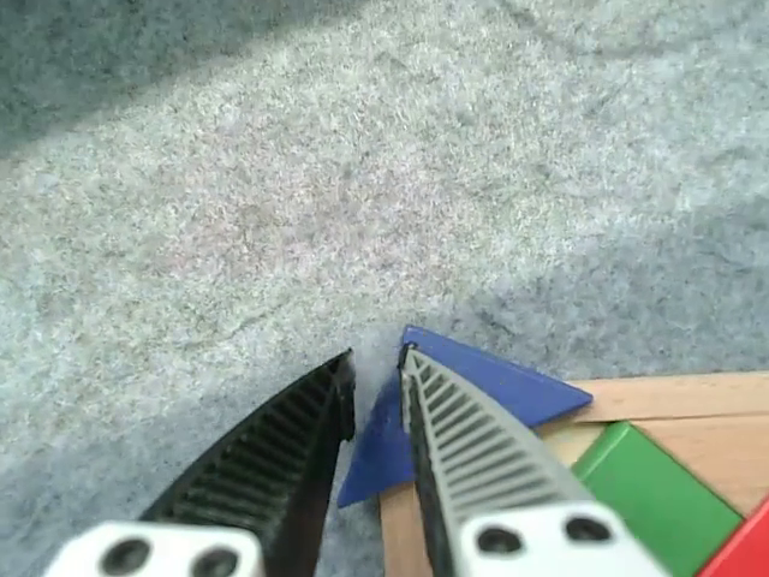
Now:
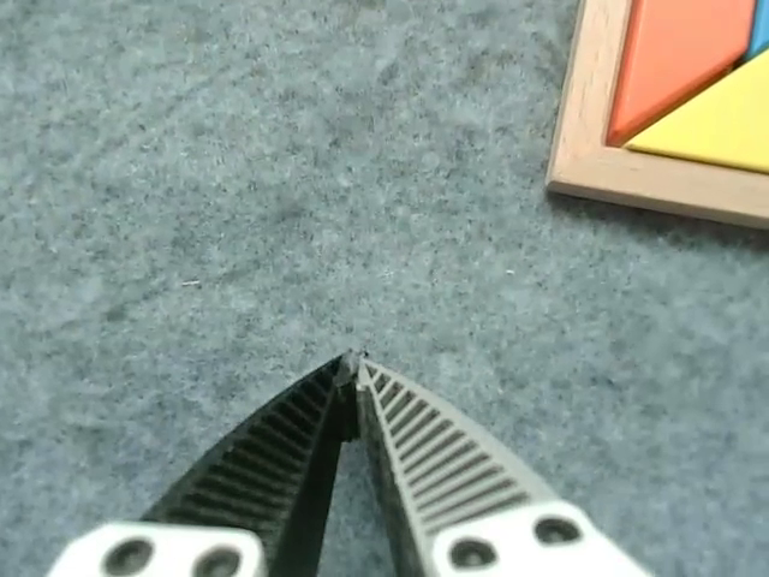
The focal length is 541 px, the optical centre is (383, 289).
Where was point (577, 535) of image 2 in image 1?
on the gripper
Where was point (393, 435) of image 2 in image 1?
on the gripper
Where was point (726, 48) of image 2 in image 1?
out of view
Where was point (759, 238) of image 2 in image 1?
out of view
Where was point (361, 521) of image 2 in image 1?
out of view
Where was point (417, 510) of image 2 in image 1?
on the gripper
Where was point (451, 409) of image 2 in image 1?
on the gripper
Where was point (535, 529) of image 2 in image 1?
on the gripper
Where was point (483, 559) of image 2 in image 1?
on the gripper
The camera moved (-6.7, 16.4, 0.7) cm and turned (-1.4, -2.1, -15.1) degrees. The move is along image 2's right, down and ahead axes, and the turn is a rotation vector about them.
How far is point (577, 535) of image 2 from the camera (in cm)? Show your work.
In image 1: it moves with the camera, so can't triangulate
Depth by eye ≈ 7.4 cm
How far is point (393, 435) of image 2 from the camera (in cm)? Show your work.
In image 1: it moves with the camera, so can't triangulate
Depth by eye ≈ 10.1 cm
